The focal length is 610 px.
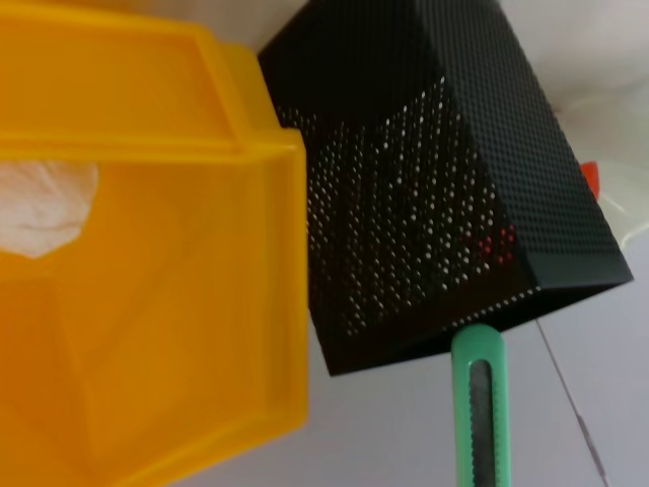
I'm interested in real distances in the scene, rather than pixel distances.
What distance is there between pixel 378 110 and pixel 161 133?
66 mm

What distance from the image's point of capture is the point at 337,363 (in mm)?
177

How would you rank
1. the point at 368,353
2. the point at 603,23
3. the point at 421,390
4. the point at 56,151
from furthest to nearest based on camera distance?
1. the point at 421,390
2. the point at 603,23
3. the point at 368,353
4. the point at 56,151

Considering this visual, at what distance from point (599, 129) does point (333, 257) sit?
0.835ft

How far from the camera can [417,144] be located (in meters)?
0.162

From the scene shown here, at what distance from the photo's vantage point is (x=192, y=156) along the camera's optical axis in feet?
0.442

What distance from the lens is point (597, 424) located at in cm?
49.5

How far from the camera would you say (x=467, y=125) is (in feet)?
0.505

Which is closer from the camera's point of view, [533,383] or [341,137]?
[341,137]

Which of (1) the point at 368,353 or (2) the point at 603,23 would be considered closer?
(1) the point at 368,353

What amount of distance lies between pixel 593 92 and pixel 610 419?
300 millimetres

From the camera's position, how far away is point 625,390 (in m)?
0.527

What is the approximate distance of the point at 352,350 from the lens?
17.3cm

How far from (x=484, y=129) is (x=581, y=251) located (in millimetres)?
43

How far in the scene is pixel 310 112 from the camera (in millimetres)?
190

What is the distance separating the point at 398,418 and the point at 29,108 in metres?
0.344

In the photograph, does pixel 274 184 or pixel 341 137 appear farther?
pixel 341 137

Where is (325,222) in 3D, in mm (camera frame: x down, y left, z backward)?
(-7, 2, -184)

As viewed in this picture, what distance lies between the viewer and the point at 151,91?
13.4 cm

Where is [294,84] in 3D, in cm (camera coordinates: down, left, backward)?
(-5.1, 1.2, -19.6)

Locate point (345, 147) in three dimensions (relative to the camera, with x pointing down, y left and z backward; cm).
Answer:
(-2.9, -0.4, -18.0)

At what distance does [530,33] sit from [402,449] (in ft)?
0.893

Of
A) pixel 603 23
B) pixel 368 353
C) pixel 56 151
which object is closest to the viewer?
pixel 56 151
